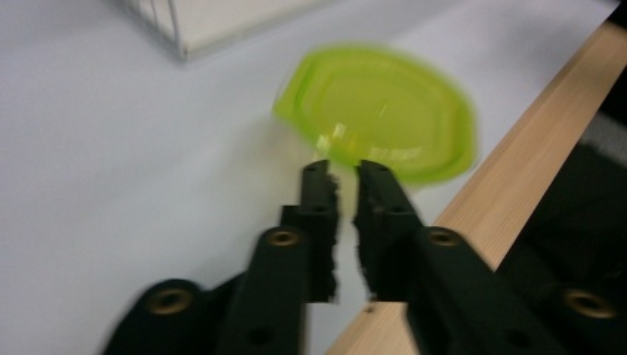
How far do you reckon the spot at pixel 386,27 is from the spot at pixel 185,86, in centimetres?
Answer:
22.3
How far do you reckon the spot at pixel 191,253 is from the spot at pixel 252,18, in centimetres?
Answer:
22.1
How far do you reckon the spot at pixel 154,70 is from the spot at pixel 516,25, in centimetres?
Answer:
41.9
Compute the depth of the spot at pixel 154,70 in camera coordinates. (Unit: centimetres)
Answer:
24.9
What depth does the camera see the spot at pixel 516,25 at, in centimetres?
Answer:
39.7
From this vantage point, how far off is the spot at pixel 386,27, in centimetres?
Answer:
34.4
